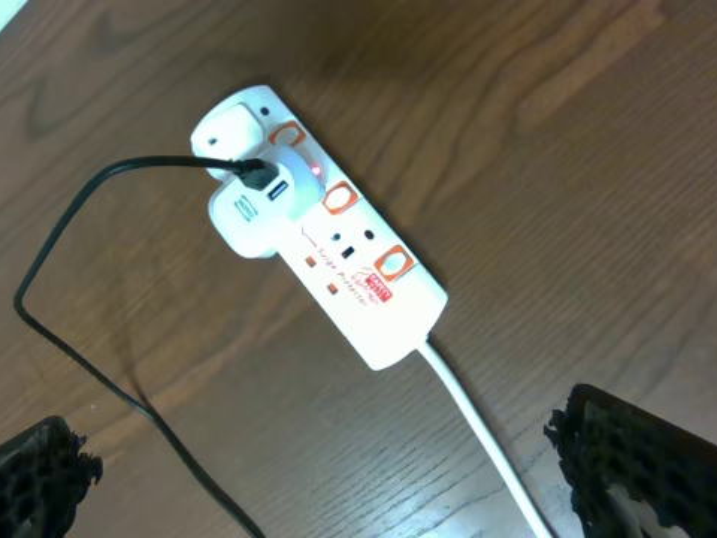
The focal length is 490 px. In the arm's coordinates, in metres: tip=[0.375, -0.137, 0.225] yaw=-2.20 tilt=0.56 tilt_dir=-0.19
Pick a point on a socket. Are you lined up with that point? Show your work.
Socket: pixel (329, 245)
Going straight down, the gripper lands at: (392, 348)
Gap right in the image: about -0.038 m
Gap up in the image: about 0.064 m
Image right, in the arm's axes = (cos(yaw), sin(yaw)) = (cos(-2.20), sin(-2.20)) = (-0.589, -0.808)
Image up, in the arm's axes = (-sin(yaw), cos(yaw)) = (0.808, -0.589)
Move = gap right * image right + gap up * image up = -0.038 * (-0.589, -0.808) + 0.064 * (0.808, -0.589) = (0.074, -0.007) m
New position = tip + move = (0.375, -0.137) + (0.074, -0.007) = (0.449, -0.144) m
Distance to move = sqrt(0.074^2 + (-0.007)^2) = 0.074 m
Lined up (within 0.02 m)? 0.074 >= 0.02, so no
